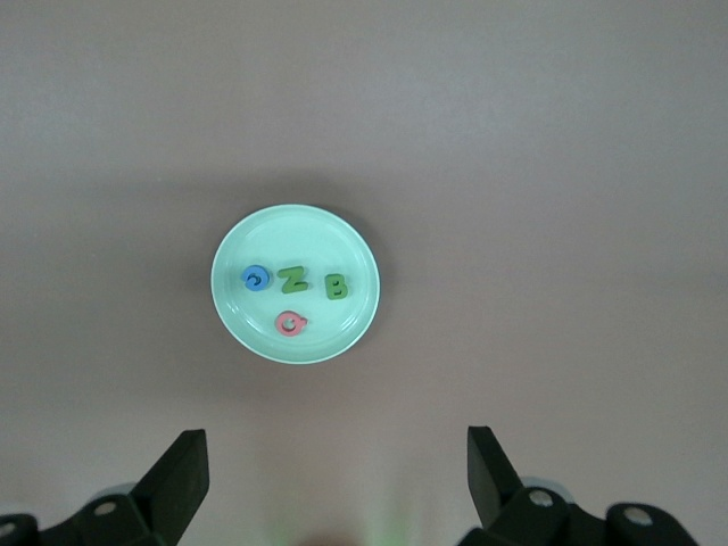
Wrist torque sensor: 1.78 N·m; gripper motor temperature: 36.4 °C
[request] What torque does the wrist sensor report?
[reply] 1.78 N·m
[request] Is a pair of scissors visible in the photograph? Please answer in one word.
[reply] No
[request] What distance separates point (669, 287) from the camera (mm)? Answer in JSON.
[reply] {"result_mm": 543}
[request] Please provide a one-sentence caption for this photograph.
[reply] A robotic gripper is positioned near several colourful pieces on a plain grey surface.
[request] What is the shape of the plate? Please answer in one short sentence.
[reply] The plate is round.
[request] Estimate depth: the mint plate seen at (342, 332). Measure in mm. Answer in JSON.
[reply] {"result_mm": 551}
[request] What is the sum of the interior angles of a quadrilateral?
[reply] 360 degrees
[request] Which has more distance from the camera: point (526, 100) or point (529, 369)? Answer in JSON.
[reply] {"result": "point (529, 369)"}
